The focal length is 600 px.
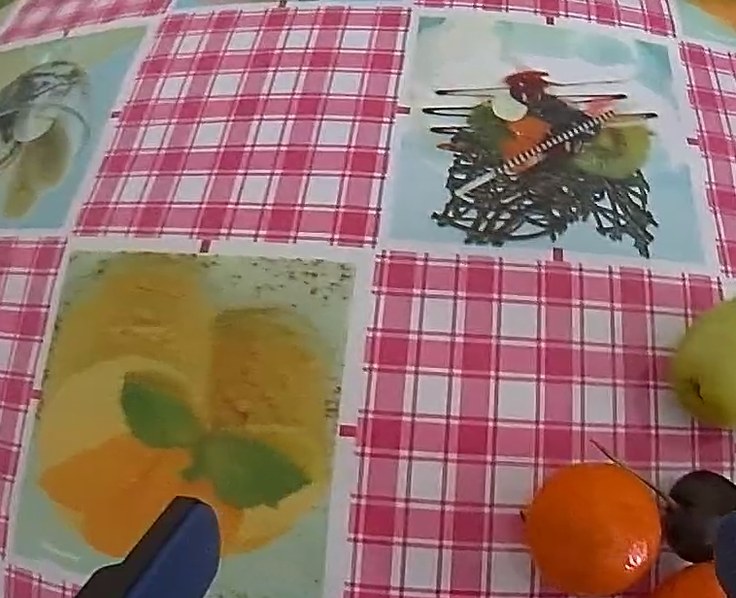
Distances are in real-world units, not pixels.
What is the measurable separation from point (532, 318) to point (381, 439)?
0.207 feet

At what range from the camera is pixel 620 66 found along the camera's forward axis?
232 mm

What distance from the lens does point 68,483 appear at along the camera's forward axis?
0.182m

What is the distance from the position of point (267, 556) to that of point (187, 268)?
10.3 centimetres

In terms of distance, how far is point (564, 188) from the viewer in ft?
0.689

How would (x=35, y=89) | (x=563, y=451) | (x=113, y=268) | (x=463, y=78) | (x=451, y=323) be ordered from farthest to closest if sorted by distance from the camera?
(x=35, y=89) > (x=463, y=78) > (x=113, y=268) > (x=451, y=323) > (x=563, y=451)

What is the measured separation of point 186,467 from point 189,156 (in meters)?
0.122

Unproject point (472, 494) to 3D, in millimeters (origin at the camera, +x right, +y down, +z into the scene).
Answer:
(30, 59, 170)

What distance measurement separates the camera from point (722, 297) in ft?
0.611

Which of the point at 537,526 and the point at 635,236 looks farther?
the point at 635,236

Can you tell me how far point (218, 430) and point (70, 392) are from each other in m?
0.062

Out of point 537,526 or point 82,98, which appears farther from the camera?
point 82,98

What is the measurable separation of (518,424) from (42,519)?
16.8 cm

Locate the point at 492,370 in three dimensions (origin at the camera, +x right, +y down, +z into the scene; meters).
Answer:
(0.039, 0.023, 0.185)

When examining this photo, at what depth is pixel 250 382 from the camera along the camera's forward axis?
0.627 feet

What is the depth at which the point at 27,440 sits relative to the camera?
0.190 meters

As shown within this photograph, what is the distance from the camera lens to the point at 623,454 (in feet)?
0.557

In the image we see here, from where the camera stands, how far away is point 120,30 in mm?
269

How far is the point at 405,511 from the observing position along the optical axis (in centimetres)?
17.0

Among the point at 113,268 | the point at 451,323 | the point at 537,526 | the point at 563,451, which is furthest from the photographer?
the point at 113,268

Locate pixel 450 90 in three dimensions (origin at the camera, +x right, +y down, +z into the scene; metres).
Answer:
(0.031, -0.085, 0.232)

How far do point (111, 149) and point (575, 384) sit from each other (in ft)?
0.687

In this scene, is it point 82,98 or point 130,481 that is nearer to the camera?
point 130,481
